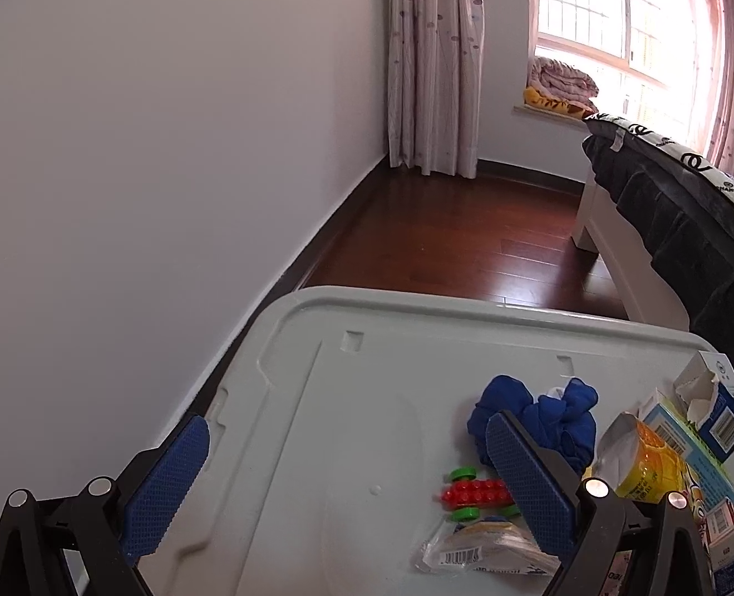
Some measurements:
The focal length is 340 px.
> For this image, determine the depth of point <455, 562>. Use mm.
159
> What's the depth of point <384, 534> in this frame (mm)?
194
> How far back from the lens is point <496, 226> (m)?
1.330
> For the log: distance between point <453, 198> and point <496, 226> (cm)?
28.9
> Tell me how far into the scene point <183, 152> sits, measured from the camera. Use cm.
46.8
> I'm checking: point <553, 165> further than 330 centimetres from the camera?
Nope.
